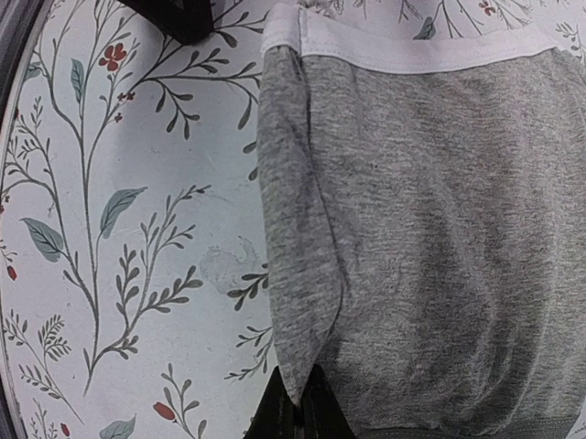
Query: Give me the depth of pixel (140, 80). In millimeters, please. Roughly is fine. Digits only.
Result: 120
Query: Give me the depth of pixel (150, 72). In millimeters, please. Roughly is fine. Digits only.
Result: 121
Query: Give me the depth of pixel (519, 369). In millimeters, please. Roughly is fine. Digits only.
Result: 99
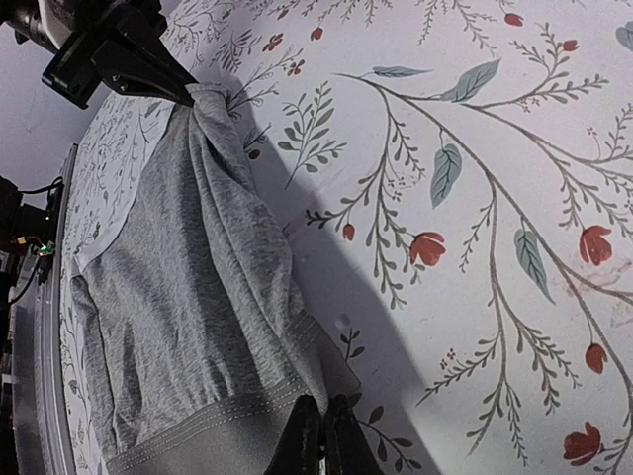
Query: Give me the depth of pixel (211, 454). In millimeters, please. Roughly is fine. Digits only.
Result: 115
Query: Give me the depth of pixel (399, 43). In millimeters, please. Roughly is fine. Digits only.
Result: 135
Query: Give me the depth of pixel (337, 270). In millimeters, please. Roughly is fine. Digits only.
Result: 120
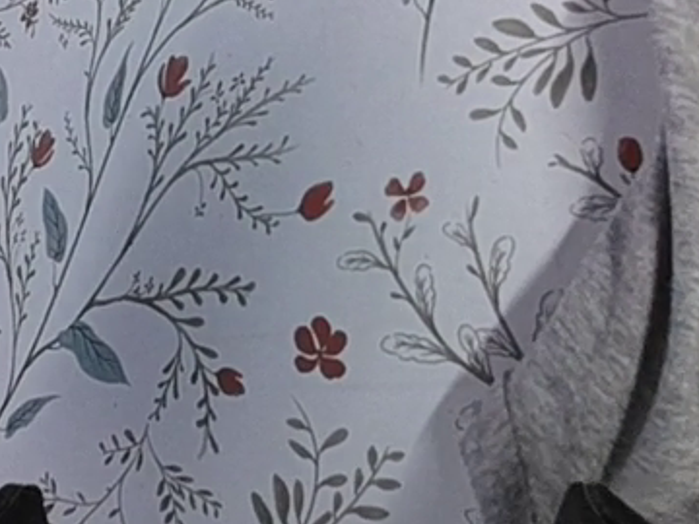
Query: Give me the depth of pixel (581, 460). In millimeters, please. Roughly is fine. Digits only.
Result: 120
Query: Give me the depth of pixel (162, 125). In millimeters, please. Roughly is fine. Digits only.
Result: 209
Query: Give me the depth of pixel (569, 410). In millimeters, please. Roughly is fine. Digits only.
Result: 122
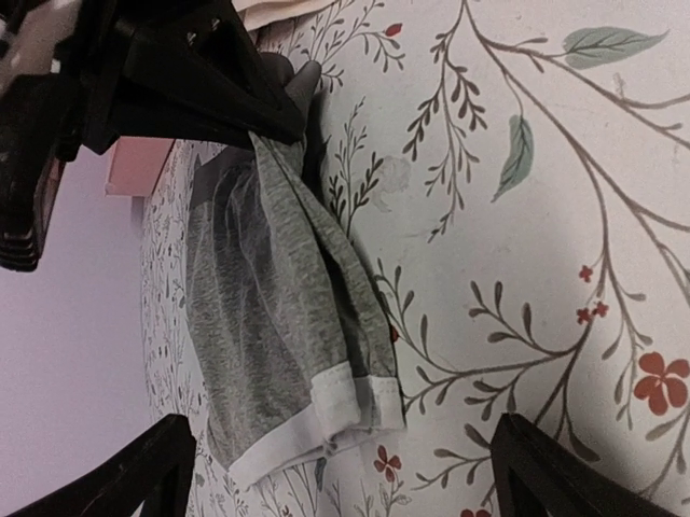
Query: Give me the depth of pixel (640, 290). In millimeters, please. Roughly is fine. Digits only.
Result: 70
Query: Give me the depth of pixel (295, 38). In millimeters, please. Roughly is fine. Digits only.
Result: 217
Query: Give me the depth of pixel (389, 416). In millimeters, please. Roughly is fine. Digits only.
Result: 127
